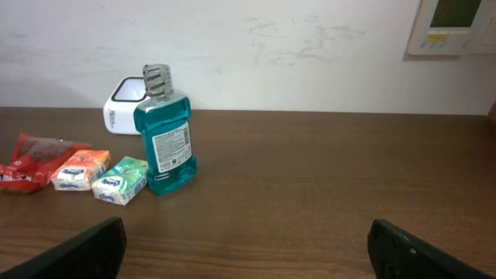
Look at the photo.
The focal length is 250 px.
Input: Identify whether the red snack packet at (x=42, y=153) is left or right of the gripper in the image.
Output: left
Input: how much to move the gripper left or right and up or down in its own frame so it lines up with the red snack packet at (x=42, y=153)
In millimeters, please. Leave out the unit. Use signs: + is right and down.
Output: (-321, 113)
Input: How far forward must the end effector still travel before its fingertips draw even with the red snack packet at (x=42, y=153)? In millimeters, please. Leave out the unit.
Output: 271
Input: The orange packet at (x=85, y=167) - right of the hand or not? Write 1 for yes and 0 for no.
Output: 0
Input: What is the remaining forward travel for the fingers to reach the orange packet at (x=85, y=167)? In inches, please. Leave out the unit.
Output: 9.7
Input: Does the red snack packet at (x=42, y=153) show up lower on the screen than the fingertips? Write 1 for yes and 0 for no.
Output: 0
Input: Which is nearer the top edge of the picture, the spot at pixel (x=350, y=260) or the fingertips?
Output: the fingertips
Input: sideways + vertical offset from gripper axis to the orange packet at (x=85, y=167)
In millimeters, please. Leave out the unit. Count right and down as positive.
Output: (-240, 122)
